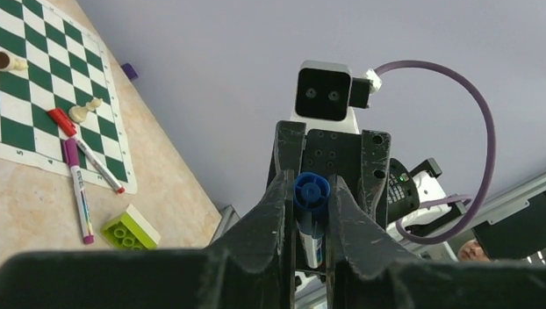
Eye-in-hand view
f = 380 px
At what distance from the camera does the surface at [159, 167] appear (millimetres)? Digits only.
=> 695
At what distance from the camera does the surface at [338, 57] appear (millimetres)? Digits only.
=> 758
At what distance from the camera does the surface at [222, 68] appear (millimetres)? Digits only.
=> 788
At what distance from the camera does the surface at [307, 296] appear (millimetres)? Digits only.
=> 928
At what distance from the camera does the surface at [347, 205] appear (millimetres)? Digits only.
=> 110
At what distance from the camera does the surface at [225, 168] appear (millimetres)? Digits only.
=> 855
